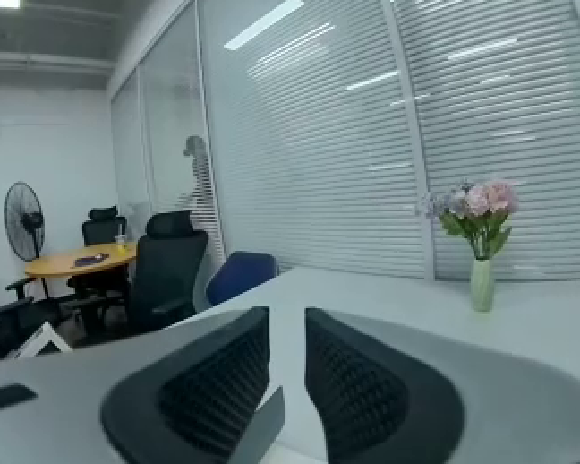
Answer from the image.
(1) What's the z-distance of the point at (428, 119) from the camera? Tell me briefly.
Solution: 0.689 m.
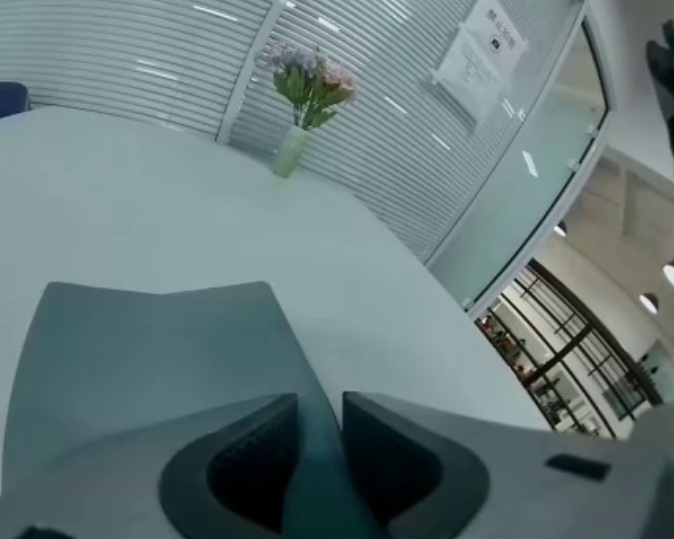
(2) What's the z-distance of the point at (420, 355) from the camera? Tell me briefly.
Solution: 0.232 m.
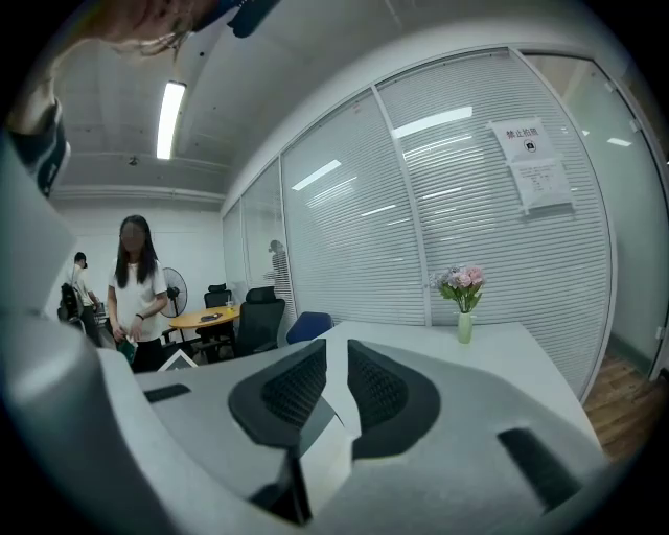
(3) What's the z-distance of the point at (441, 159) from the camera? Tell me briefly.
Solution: 0.629 m.
